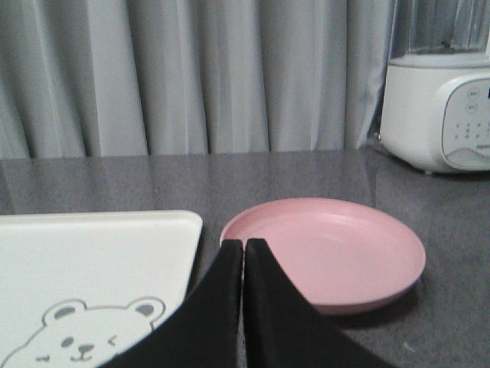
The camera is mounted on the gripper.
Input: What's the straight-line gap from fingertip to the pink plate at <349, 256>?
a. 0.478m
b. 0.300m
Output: b
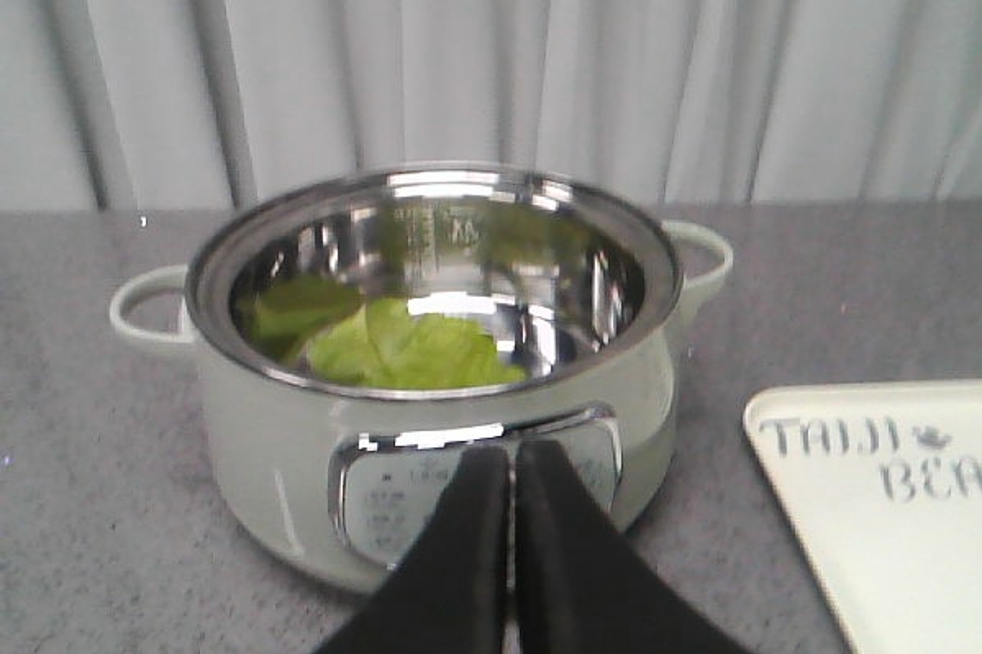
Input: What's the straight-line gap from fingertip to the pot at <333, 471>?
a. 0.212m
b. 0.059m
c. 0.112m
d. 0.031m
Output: a
